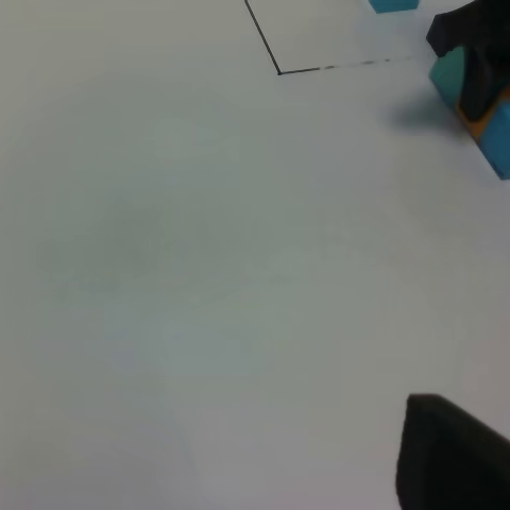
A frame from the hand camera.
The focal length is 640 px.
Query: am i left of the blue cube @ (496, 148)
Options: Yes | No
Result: Yes
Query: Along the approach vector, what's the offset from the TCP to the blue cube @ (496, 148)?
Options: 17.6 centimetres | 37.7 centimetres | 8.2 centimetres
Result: 37.7 centimetres
